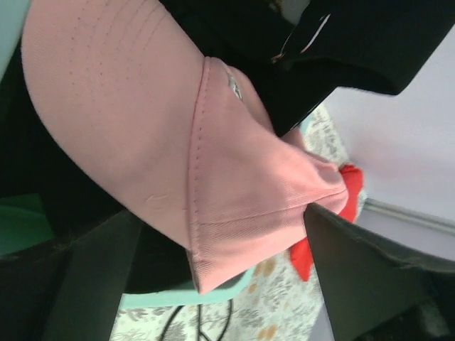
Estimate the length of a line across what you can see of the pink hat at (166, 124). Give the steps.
True span ≈ 9.2 cm
Endpoints: (101, 187), (227, 66)
Span in pixels = √((227 − 101)² + (187 − 66)²) = 175 px
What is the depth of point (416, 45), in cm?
13.2
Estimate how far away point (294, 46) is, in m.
0.161
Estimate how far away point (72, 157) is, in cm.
11.9
